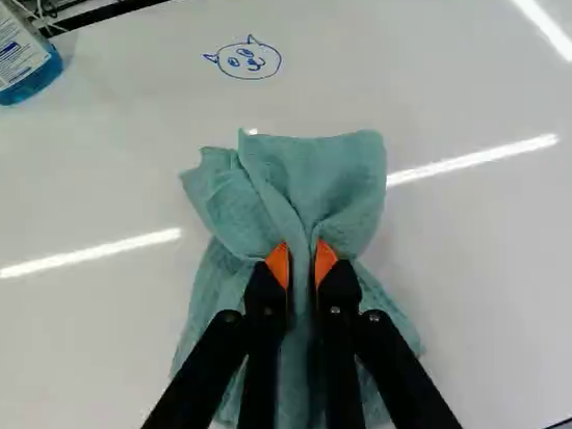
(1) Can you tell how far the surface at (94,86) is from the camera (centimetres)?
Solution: It's 33.5cm away.
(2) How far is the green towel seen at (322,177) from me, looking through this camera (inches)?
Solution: The camera is 6.9in from the green towel seen at (322,177).
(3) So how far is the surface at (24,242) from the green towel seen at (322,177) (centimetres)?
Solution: Straight line: 30.8cm.
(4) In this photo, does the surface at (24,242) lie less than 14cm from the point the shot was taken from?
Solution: no
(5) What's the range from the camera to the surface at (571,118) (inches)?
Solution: About 8.8in.
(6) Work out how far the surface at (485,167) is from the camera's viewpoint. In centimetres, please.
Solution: Depth: 21.9cm.
